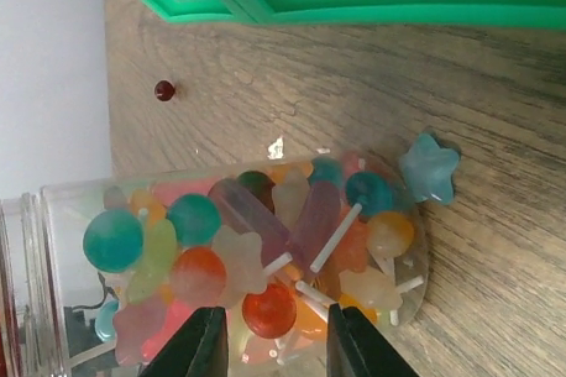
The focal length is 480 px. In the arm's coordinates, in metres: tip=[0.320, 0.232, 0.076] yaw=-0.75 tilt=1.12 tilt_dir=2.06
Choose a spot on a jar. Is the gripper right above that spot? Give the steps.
Jar: pixel (25, 309)
Where the gripper would land: (500, 278)
Gap right in the image ≈ -0.031 m
Gap up in the image ≈ 0.001 m
Image right, in the arm's axes = (cos(yaw), sin(yaw)) = (cos(-0.75), sin(-0.75)) = (0.732, -0.682)
Image up, in the arm's axes = (-sin(yaw), cos(yaw)) = (0.682, 0.732)
Move = gap right × image right + gap up × image up = -0.031 × (0.732, -0.682) + 0.001 × (0.682, 0.732) = (-0.022, 0.022) m
Target = tip + move = (0.320, 0.232) + (-0.022, 0.022) = (0.298, 0.254) m
Length of the move = √((-0.022)² + 0.022²) = 0.031 m
Lined up (within 0.02 m)? 0.031 ≥ 0.02, so no
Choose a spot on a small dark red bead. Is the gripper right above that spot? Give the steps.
Small dark red bead: pixel (164, 89)
Where the gripper would land: (500, 278)
Gap right in the image ≈ -0.293 m
Gap up in the image ≈ 0.049 m
Image right, in the arm's axes = (cos(yaw), sin(yaw)) = (cos(-0.75), sin(-0.75)) = (0.732, -0.682)
Image up, in the arm's axes = (-sin(yaw), cos(yaw)) = (0.682, 0.732)
Move = gap right × image right + gap up × image up = -0.293 × (0.732, -0.682) + 0.049 × (0.682, 0.732) = (-0.181, 0.236) m
Target = tip + move = (0.320, 0.232) + (-0.181, 0.236) = (0.139, 0.468) m
Length of the move = √((-0.181)² + 0.236²) = 0.297 m
Lined up (within 0.02 m)? 0.297 ≥ 0.02, so no
